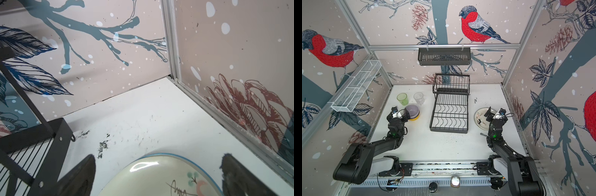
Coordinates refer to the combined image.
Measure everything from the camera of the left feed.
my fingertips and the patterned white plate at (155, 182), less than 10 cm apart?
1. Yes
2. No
2. No

